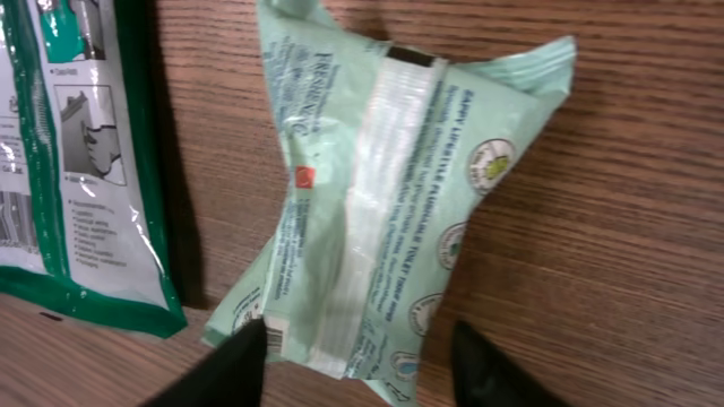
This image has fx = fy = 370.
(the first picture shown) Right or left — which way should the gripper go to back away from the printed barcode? Right.
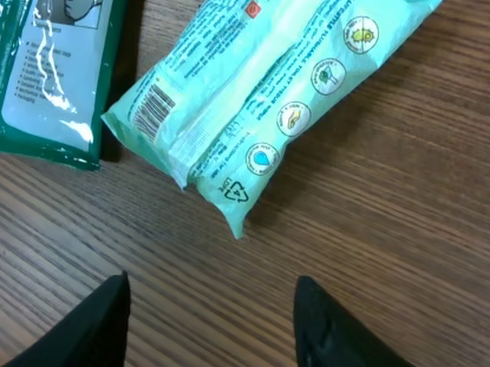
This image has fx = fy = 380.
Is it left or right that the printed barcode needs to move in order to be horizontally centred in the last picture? Right.
